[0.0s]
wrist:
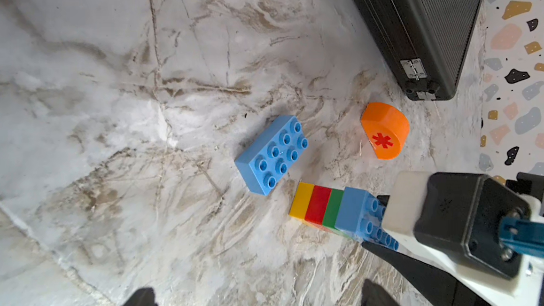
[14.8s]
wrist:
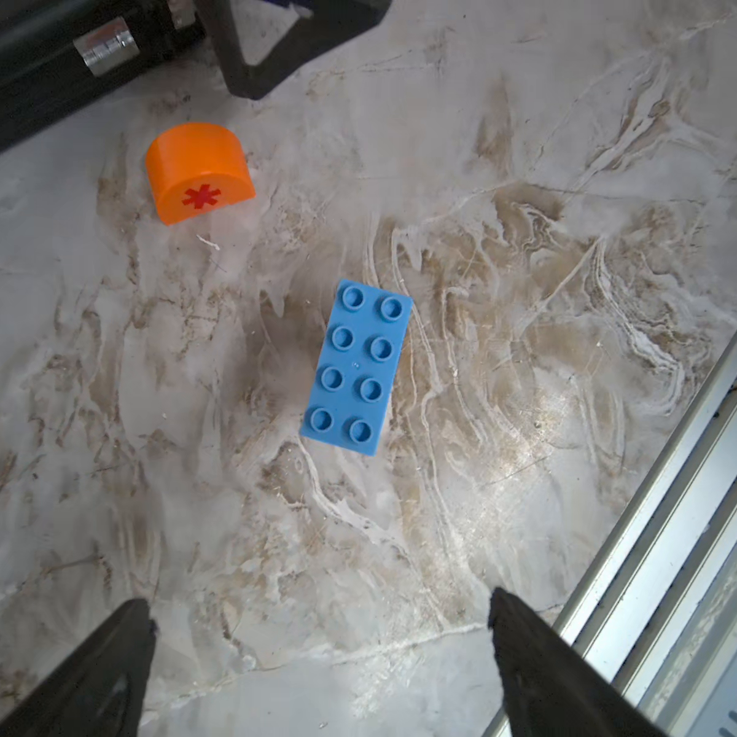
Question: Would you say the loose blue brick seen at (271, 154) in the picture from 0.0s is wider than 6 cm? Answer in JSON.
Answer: {"value": false}

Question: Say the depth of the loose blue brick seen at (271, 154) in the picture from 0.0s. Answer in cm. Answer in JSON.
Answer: {"value_cm": 25.2}

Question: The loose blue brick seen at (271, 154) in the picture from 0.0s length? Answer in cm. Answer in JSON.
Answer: {"value_cm": 6.6}

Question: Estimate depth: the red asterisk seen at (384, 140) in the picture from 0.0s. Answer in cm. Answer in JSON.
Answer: {"value_cm": 37.9}

